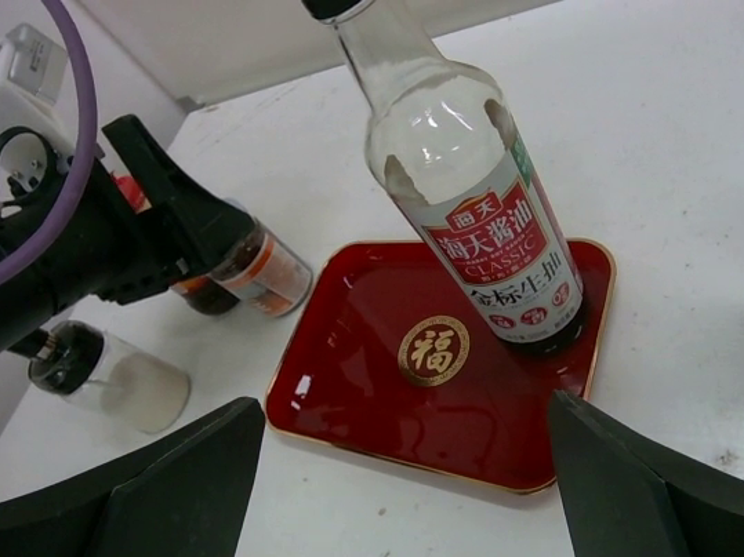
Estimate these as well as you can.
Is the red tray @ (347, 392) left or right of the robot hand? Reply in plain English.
In the photo, the red tray @ (347, 392) is found to the left of the gripper.
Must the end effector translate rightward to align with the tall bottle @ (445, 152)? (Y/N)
Y.
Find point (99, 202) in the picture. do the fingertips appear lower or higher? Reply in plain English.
The fingertips are lower in the picture.
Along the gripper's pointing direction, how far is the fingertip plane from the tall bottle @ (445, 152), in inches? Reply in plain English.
The forward offset of the tall bottle @ (445, 152) from the gripper's fingertips along the gripper's axis is 4.4 inches.
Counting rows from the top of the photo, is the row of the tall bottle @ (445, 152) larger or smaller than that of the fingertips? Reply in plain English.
The row number is smaller for the tall bottle @ (445, 152).
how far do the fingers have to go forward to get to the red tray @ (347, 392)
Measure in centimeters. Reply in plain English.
The fingertips would come level with the red tray @ (347, 392) after a forward move of 14.6 centimeters.
